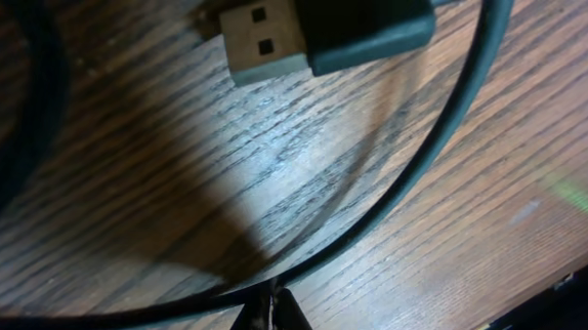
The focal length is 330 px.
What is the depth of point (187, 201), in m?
0.074
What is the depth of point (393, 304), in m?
0.143
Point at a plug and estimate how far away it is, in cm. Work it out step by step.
Position in the image: (290, 36)
Opposite edges: (225, 46), (435, 19)
Size in pixels = sqrt((435 - 225)^2 + (46 - 19)^2) = 212 px
Physical size: about 3.0 cm
Depth = focal length * physical size / size in pixels = 330 * 3.0 / 212 = 4.7 cm
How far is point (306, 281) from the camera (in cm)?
11.0
